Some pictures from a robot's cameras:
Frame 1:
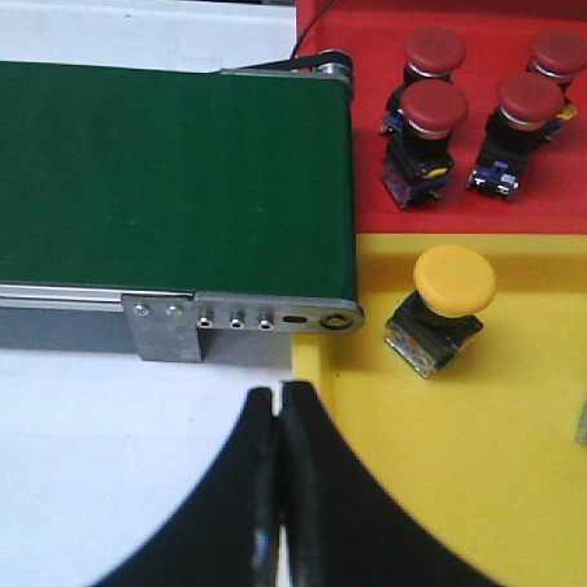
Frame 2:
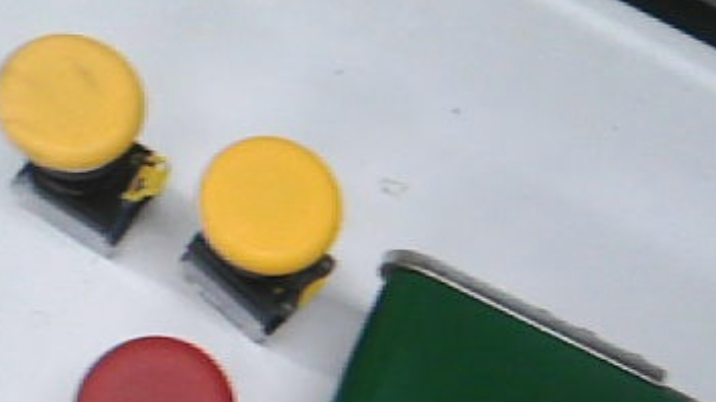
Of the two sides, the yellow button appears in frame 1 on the right.
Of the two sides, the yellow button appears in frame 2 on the left.
